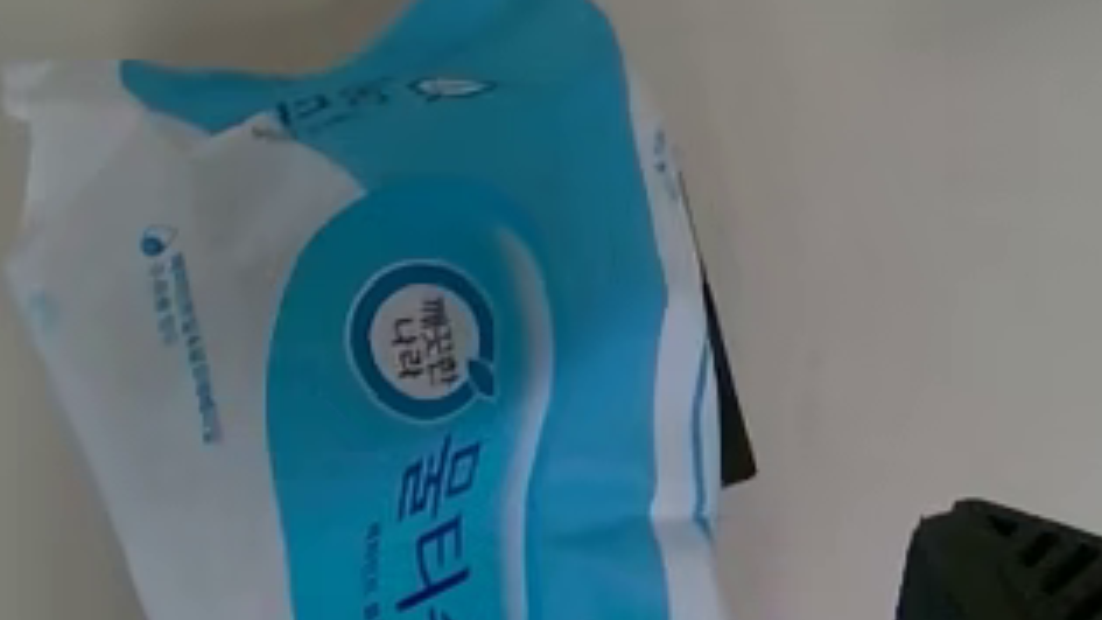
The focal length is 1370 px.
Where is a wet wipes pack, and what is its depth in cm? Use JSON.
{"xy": [365, 320], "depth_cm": 15.7}
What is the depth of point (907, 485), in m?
0.228
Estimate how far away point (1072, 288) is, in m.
0.224
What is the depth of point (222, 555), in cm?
15.9
